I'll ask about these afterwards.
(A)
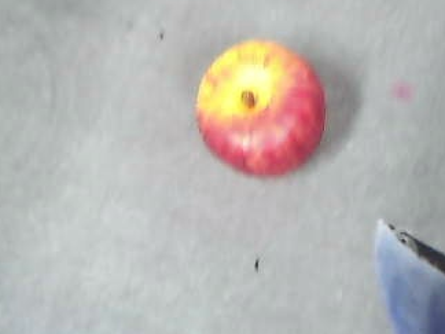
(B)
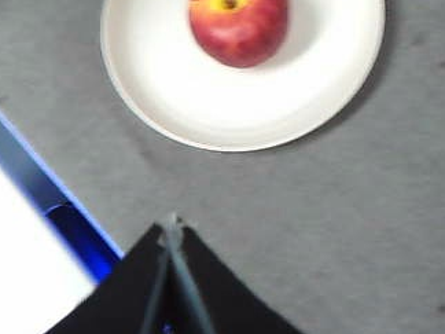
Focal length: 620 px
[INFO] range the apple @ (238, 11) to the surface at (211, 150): 0.10 meters
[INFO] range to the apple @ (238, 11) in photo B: 0.40 meters
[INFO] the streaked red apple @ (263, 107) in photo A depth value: 0.33 meters
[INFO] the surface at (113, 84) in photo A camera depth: 0.41 meters
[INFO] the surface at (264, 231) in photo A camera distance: 0.37 meters
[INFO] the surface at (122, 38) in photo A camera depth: 0.42 meters
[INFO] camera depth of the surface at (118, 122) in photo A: 0.40 meters
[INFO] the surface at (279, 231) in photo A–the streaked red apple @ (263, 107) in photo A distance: 0.08 meters
